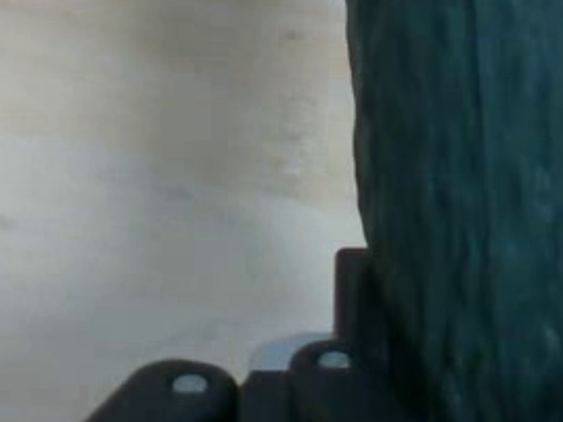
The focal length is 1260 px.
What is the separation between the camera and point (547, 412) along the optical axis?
0.158m

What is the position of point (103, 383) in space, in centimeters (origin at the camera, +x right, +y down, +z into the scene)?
(-3.6, 3.5, 25.6)

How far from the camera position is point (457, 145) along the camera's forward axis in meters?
0.161

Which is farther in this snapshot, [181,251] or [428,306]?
[181,251]

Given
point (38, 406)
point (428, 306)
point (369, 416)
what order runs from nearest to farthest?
point (369, 416)
point (428, 306)
point (38, 406)

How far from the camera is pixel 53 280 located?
0.848ft

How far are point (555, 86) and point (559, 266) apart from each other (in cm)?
2.4

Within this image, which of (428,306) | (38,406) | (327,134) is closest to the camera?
(428,306)

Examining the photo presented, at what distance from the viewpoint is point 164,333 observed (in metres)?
0.263

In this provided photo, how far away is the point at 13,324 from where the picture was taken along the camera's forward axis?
254mm

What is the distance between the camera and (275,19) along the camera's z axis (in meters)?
0.286

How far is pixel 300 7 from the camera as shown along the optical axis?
28.8 centimetres

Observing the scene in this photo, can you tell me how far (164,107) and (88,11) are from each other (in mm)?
27

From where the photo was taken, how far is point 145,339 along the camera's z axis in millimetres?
261

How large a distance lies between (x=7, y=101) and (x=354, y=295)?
0.398 feet

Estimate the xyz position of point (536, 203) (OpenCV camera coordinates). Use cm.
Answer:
(3.2, -0.1, 16.2)

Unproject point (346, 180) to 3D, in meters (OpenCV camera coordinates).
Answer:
(0.014, -0.007, 0.282)

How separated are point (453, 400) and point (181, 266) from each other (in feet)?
0.388

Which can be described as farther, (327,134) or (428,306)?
(327,134)

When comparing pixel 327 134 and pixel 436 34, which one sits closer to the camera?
pixel 436 34

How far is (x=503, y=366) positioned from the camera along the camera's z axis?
6.20 inches

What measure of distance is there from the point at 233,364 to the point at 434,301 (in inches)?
4.35
